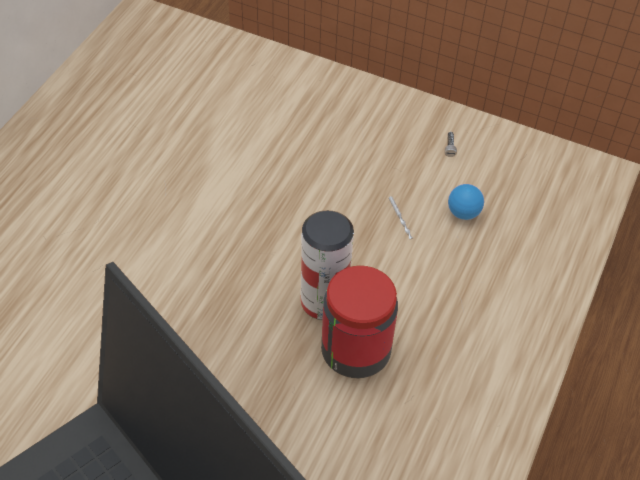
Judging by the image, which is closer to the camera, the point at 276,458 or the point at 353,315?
the point at 276,458

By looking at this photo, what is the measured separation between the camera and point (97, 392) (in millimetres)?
1004

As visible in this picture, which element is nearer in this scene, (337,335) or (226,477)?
(226,477)

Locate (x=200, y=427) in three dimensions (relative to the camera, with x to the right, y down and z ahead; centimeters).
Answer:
(-10.2, 16.0, 84.7)

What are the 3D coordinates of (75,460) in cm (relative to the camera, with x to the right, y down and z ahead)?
(-24.0, 21.6, 97.3)

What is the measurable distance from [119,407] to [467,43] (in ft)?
3.080

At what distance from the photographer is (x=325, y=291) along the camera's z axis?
1.049 m

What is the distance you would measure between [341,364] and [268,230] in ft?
0.709

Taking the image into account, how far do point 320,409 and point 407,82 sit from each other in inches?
34.59

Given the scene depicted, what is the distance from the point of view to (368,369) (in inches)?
40.75

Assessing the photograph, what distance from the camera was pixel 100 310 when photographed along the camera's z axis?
3.600 ft

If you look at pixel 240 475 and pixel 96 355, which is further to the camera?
pixel 96 355

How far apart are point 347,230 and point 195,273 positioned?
0.714 ft

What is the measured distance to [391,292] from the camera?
0.988m

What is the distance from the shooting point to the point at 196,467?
2.900 feet

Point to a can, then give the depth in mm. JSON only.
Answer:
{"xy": [323, 256], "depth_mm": 1001}

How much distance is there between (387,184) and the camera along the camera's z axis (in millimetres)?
1222

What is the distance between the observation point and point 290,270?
3.733 ft

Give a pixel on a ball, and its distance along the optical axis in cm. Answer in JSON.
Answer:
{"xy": [466, 201], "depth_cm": 115.9}
